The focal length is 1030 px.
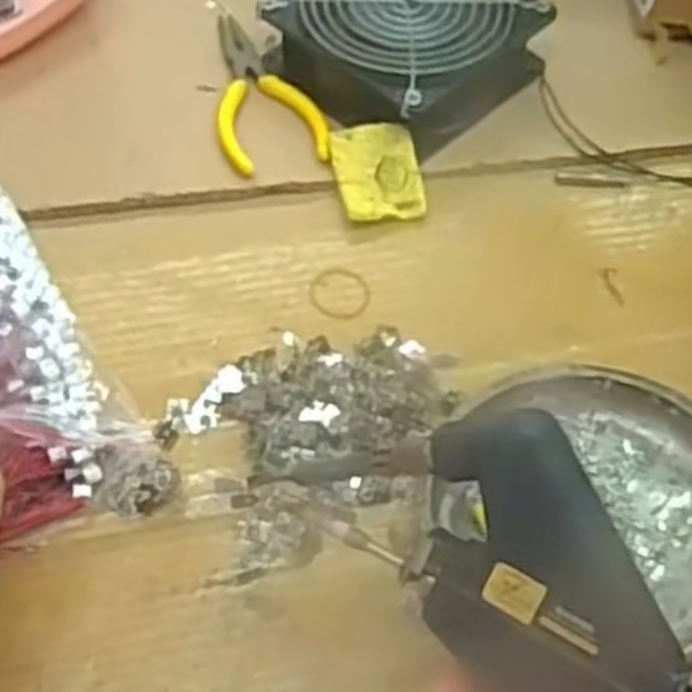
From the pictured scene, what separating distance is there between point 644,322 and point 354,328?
0.476ft

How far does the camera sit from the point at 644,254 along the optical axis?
0.534 metres

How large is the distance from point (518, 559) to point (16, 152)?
367 mm

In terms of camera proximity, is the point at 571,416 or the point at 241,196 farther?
the point at 241,196

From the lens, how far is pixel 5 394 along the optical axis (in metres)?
0.433

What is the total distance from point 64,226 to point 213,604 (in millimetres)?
213

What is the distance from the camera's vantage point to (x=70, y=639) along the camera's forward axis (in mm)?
410

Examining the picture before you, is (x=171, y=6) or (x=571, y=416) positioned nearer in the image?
(x=571, y=416)

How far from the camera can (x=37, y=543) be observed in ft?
1.421

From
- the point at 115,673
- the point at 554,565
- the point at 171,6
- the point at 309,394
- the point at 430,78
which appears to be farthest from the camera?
the point at 171,6

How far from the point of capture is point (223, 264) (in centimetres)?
52.6

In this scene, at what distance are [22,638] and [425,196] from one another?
0.295 m

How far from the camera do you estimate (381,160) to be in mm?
546

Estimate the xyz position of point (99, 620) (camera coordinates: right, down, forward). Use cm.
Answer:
(-10.1, 11.3, 41.6)

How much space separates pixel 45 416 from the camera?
0.442 metres

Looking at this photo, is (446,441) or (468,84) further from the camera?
(468,84)

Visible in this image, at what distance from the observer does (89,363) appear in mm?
461

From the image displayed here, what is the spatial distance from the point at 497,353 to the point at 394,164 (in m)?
0.119

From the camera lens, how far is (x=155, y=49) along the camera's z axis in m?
0.601

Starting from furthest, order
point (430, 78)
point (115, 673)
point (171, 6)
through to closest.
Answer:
point (171, 6) → point (430, 78) → point (115, 673)

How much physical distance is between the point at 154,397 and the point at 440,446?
196 mm

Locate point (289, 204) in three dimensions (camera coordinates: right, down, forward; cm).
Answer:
(-2.9, -7.3, 54.4)

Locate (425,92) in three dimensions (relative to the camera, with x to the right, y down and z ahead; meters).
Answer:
(0.040, -0.127, 0.532)
